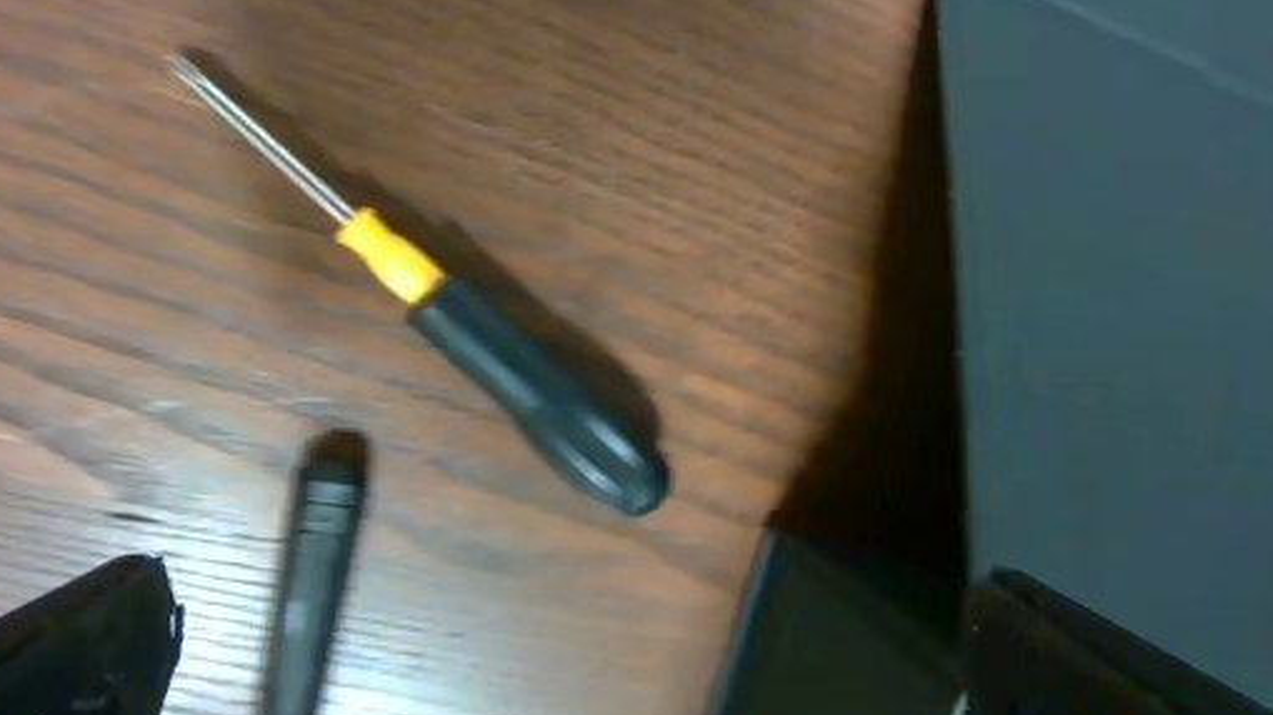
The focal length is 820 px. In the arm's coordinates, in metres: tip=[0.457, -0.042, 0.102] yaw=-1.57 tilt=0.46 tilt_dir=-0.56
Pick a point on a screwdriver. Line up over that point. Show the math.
Screwdriver: pixel (586, 441)
Where the gripper would land: (455, 427)
Gap right in the picture ≈ 0.028 m
Gap up in the picture ≈ -0.001 m
Picture right, in the arm's axes = (cos(yaw), sin(yaw)) = (cos(-1.57), sin(-1.57)) = (0.001, -1.000)
Picture up, in the arm's axes = (-sin(yaw), cos(yaw)) = (1.000, 0.001)
Move = gap right * picture right + gap up * picture up = 0.028 * (0.001, -1.000) + (-0.001) * (1.000, 0.001) = (-0.001, -0.028) m
Goal = tip + move = (0.457, -0.042) + (-0.001, -0.028) = (0.456, -0.070) m
Distance to move = sqrt((-0.001)^2 + (-0.028)^2) = 0.028 m
Lined up to begin with (within 0.02 m)? 0.028 >= 0.02, so no
